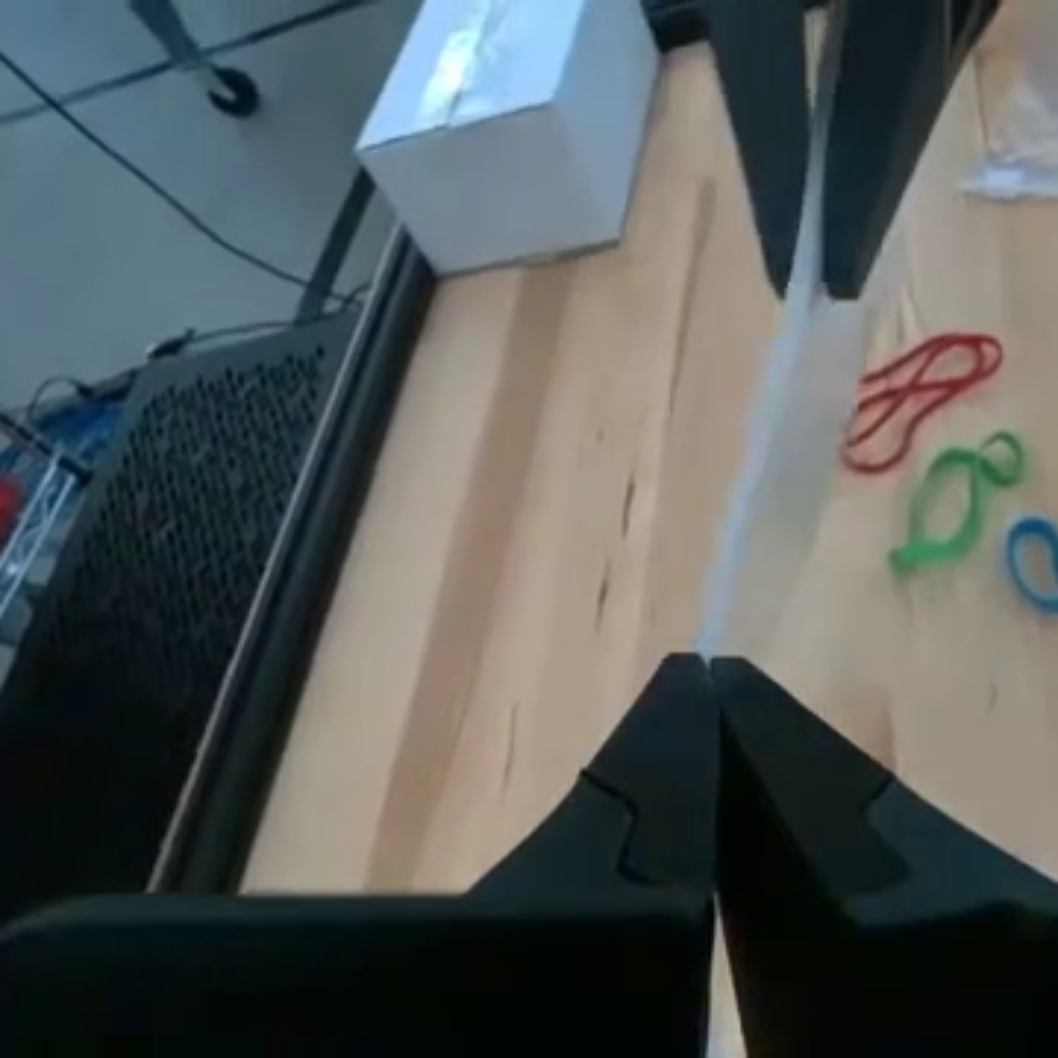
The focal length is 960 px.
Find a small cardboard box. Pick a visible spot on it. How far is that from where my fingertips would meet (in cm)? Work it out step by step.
Where the fingertips would meet: pixel (719, 704), depth: about 11.0 cm
Small cardboard box: pixel (501, 133), depth: about 41.6 cm
Ahead = object depth - fingertip depth = 41.6 - 11.0 = 30.6 cm
Right of the fingertips: about -6.7 cm
Down from the fingertips: about -19.7 cm
Straight-line distance = sqrt(ahead^2 + right^2 + down^2) = sqrt(30.6^2 + (-6.7)^2 + (-19.7)^2) = 37.0 cm
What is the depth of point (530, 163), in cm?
42.6
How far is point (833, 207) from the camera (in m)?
0.119
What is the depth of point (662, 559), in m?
0.352
